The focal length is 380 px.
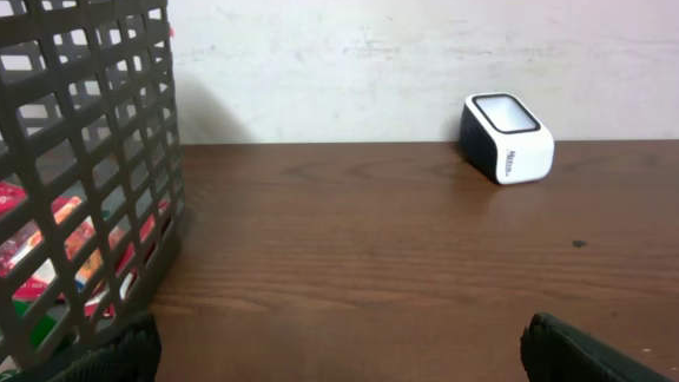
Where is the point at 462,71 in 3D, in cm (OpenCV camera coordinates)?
(18.7, -18.1, 58.3)

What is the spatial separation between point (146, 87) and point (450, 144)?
455 millimetres

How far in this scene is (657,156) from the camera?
58.4cm

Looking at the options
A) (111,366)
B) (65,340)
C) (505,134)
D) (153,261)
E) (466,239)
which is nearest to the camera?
(111,366)

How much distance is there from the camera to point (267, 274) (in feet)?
1.158

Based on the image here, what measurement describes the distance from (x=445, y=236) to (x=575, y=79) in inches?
15.23

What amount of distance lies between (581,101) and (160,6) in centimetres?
61.1

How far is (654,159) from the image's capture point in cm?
57.2

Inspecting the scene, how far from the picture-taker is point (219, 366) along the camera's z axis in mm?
270

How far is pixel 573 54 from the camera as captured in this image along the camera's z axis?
0.574 meters

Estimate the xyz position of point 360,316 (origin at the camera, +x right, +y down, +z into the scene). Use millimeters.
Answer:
(17, 102, 310)

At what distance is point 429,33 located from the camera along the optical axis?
21.92 inches

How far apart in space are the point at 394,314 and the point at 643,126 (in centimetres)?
59.8

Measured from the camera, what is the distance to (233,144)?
0.611 meters

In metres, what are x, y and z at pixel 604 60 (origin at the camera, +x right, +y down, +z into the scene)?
(0.402, -0.198, 0.580)

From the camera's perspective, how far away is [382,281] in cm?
34.6

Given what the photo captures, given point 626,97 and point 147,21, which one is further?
point 626,97

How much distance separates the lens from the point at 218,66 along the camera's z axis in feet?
1.880

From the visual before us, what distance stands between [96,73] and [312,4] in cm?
38.5

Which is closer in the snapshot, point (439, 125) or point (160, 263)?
point (160, 263)

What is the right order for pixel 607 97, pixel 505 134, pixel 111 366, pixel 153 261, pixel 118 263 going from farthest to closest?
pixel 607 97
pixel 505 134
pixel 153 261
pixel 118 263
pixel 111 366

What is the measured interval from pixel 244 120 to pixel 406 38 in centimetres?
27.7

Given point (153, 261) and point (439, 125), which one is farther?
point (439, 125)
